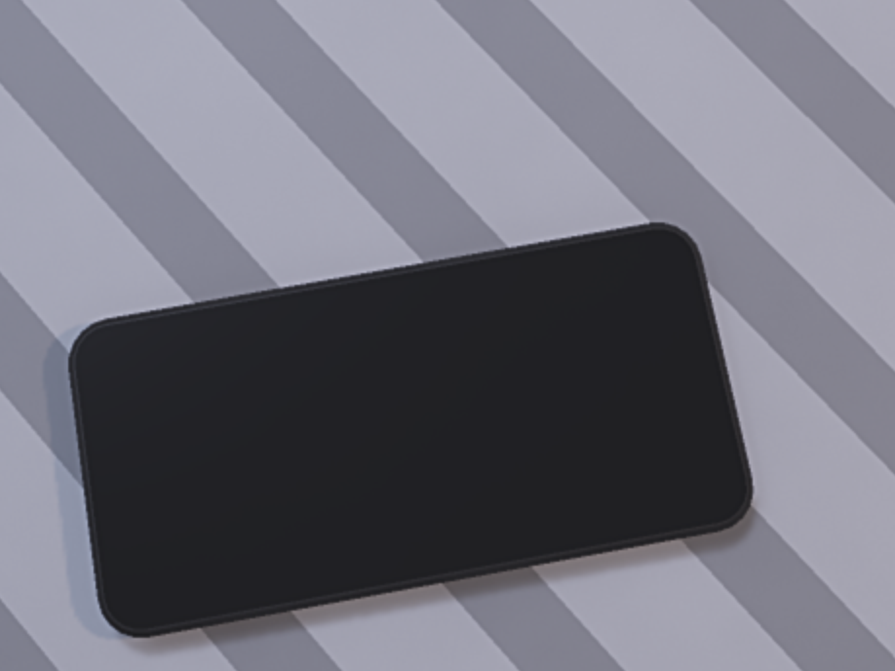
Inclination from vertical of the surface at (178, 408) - 90°
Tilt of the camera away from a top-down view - 8°
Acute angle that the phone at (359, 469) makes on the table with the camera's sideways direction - 10°
